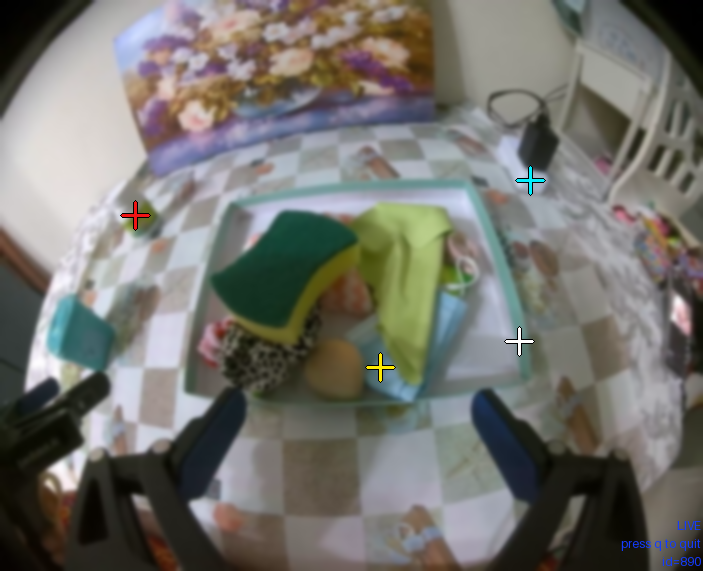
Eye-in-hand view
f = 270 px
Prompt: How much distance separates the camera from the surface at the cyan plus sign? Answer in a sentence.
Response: Looking through the camera, the surface at the cyan plus sign is about 290 mm away.

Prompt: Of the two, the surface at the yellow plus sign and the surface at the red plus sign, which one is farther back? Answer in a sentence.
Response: Depth comparison of the surface at the yellow plus sign and the surface at the red plus sign: the farther is the surface at the red plus sign.

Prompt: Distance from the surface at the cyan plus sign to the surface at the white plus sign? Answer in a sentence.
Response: Between the surface at the white plus sign and the surface at the cyan plus sign, the distance is 253 mm.

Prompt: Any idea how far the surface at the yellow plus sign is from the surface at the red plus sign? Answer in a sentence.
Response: The straight-line distance between the surface at the yellow plus sign and the surface at the red plus sign is 405 mm.

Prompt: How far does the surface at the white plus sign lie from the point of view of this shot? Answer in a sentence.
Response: The camera is separated from the surface at the white plus sign by 196 mm.

